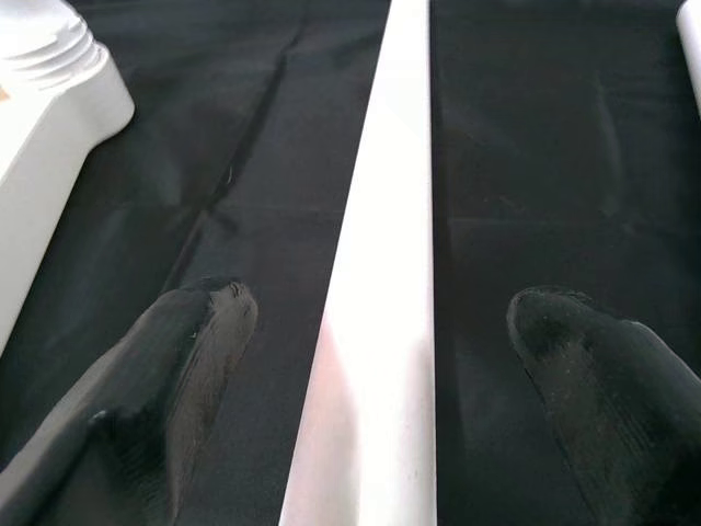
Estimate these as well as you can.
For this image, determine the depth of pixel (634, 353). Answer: Its depth is about 0.068 m.
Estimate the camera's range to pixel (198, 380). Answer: Approximately 0.070 m.
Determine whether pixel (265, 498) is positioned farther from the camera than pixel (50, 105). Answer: No.
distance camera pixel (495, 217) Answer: About 0.226 m.
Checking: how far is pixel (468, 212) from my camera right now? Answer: That's 0.229 m.
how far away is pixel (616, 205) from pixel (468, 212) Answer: I get 0.077 m.
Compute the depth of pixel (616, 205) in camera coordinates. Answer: Approximately 0.228 m.
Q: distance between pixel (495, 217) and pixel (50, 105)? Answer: They're about 0.231 m apart.
